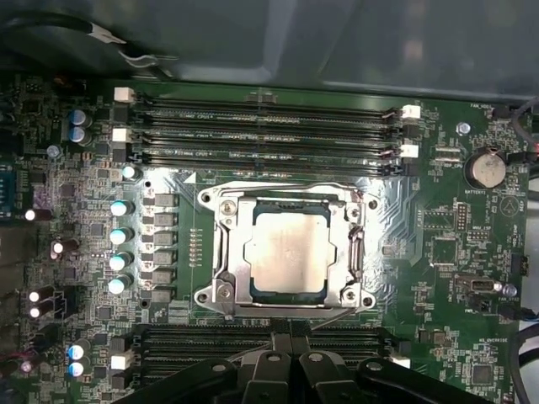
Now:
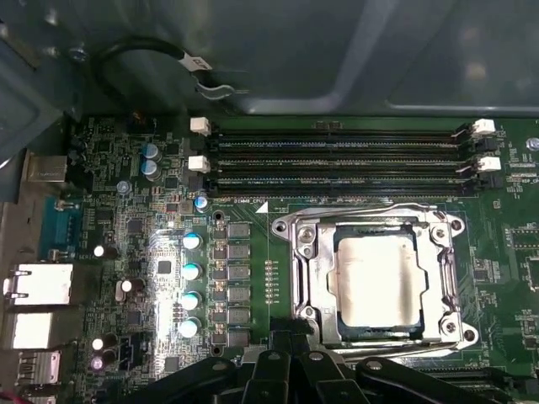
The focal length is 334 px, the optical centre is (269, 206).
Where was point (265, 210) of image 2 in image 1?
[193, 181]
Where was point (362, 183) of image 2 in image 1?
[289, 158]
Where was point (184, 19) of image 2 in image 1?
out of view
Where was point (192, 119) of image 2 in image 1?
[116, 89]
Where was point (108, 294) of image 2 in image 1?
[44, 251]
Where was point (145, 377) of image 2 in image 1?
[81, 323]
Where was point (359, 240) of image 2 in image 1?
[277, 215]
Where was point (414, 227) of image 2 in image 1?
[331, 206]
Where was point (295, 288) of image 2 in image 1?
[215, 254]
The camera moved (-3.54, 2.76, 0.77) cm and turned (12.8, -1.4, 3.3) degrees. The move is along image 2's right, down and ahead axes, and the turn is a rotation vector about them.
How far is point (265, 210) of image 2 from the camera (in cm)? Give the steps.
Match in image 1: (193, 181)
Lens distortion: small
Without the rotation = (193, 181) rotated by (-12.8, 1.4, -3.3) degrees = (202, 260)
Shift in x = 202 - 265 = -63 px
Pixels from centre = 202 - 269 = -67 px
Depth = (focal length × move right - pixels from centre × move ahead) / shift = (334 × (-3.54) - (-67) × 0.77) / (-63) = (-1182.36 - (-51.59)) / (-63) = -1130.77 / (-63) = 17.9 cm
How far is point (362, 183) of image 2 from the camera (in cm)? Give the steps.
Match in image 1: (289, 158)
Lens distortion: small
Without the rotation = (289, 158) rotated by (-12.8, 1.4, -3.3) degrees = (296, 232)
Shift in x = 296 - 362 = -66 px
Pixels from centre = 296 - 269 = 27 px
Depth = (focal length × move right - pixels from centre × move ahead) / shift = (334 × (-3.54) - 27 × 0.77) / (-66) = (-1182.36 - 20.79) / (-66) = -1203.15 / (-66) = 18.2 cm
